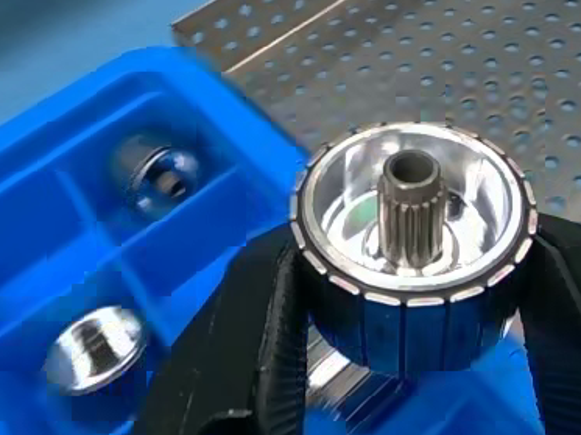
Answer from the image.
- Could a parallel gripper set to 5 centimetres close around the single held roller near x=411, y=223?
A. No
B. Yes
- B.
